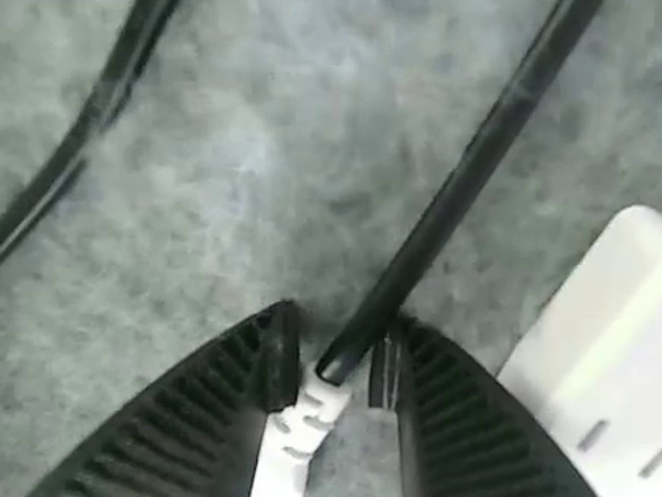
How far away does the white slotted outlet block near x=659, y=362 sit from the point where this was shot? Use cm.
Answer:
That's 9.7 centimetres.
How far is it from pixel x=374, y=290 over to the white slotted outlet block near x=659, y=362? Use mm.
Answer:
They're about 45 millimetres apart.
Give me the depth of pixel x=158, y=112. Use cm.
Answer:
10.5 centimetres, roughly.
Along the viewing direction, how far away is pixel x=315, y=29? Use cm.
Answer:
Estimated at 9.8 centimetres.
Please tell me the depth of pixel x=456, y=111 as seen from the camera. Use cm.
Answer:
Estimated at 10.3 centimetres.
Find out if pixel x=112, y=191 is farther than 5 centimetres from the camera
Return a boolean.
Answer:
true
